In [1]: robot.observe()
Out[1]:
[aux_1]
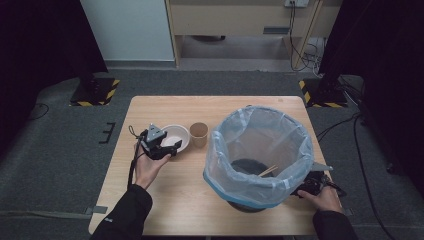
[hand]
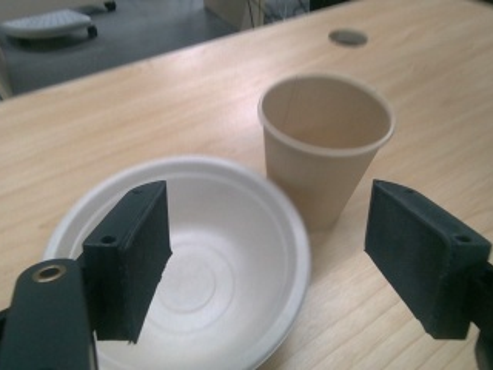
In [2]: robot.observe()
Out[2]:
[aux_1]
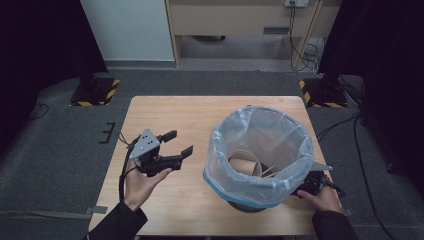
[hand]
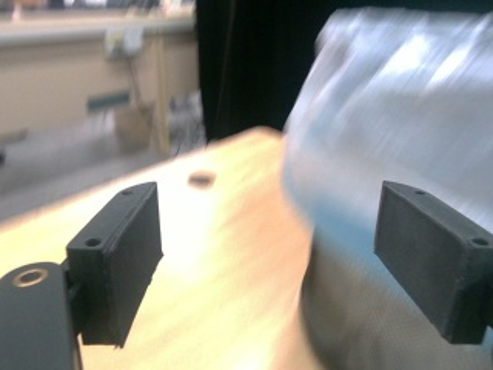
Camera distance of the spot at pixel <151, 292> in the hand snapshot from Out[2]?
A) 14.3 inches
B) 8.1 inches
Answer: A) 14.3 inches
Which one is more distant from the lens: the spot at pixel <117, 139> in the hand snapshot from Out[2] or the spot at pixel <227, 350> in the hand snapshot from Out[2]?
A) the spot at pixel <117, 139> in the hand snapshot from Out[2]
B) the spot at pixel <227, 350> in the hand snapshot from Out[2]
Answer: A) the spot at pixel <117, 139> in the hand snapshot from Out[2]
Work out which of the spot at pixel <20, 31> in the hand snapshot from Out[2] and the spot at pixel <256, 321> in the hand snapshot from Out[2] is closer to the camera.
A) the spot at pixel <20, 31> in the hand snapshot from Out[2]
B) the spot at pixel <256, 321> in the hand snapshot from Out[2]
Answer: B) the spot at pixel <256, 321> in the hand snapshot from Out[2]
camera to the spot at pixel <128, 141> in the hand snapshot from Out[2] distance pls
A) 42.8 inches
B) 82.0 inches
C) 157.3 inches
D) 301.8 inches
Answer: B) 82.0 inches
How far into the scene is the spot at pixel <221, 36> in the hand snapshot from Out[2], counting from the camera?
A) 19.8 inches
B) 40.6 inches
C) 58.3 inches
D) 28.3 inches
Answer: C) 58.3 inches
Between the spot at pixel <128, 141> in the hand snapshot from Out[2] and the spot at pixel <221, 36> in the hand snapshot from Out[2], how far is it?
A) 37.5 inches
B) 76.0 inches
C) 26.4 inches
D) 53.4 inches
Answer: A) 37.5 inches
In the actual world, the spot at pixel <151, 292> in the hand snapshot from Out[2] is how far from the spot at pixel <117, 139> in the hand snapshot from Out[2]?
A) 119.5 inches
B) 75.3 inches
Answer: B) 75.3 inches
